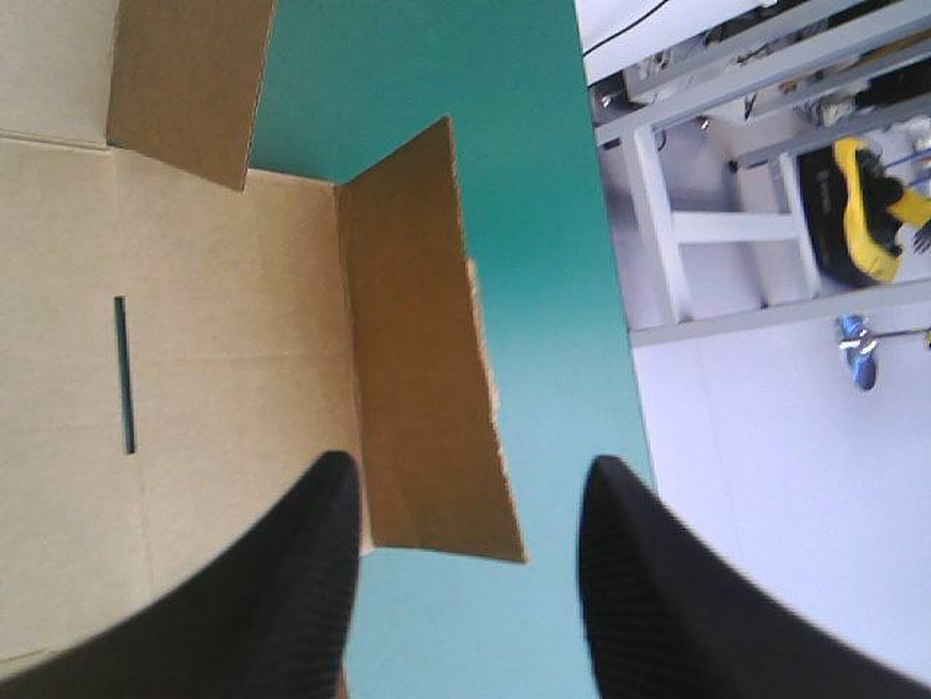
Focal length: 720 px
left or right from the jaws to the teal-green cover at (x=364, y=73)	Left.
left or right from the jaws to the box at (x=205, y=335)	Left.
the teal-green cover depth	384 mm.
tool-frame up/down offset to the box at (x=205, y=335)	39 mm down.
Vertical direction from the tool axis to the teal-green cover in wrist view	Up.
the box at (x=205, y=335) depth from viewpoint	295 mm.
